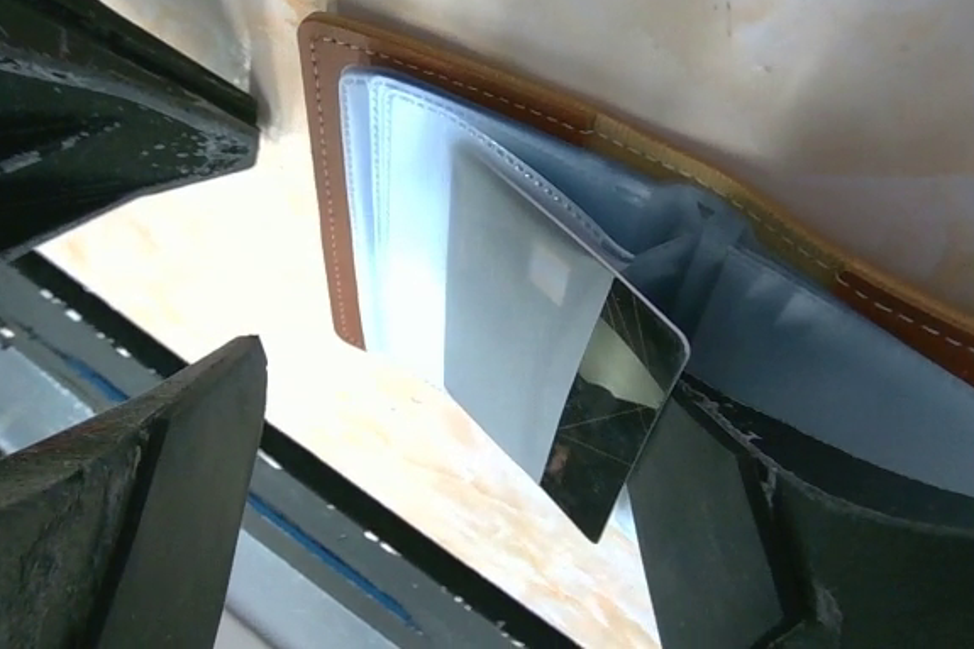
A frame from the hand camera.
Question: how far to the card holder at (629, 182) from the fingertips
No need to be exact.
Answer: 2 inches

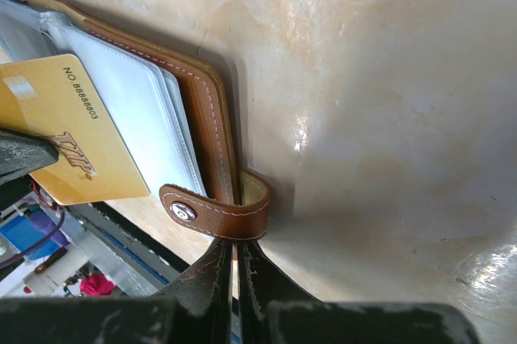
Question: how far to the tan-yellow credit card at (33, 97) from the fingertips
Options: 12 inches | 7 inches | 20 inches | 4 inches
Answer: 4 inches

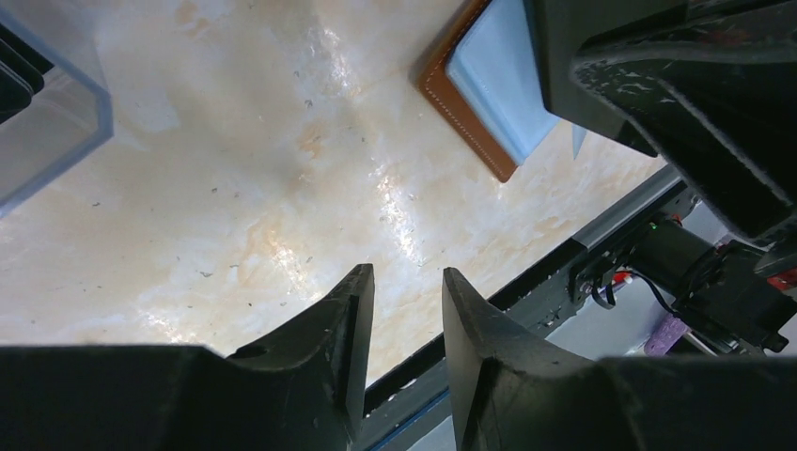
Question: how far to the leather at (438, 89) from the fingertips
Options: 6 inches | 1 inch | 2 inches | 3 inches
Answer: 3 inches

